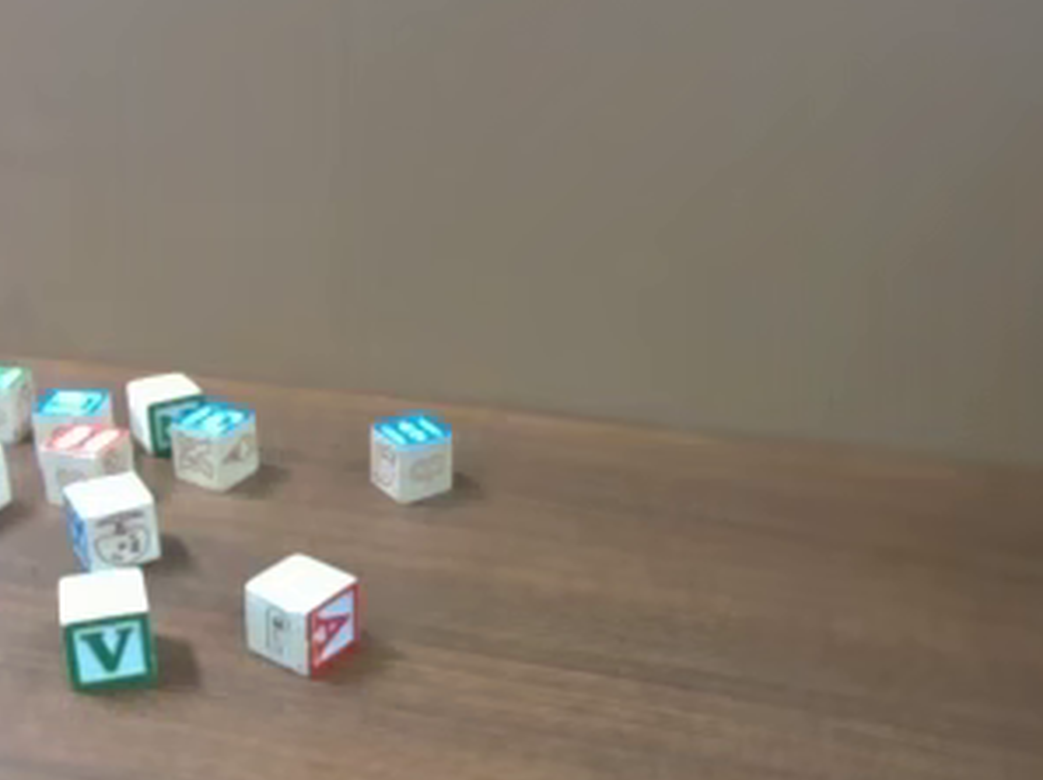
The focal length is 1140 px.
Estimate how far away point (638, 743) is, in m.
0.38
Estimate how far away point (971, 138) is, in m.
0.52
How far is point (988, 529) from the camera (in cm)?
52.5
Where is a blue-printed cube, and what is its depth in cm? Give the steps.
Pixel: (411, 438)
Edge pixels: (413, 414), (413, 501)
Apparent size = 501 - 414 = 87 px
Actual size ≈ 4.1 cm
Depth = focal length * actual size / apparent size = 1140 * 4.1 / 87 = 53.7 cm
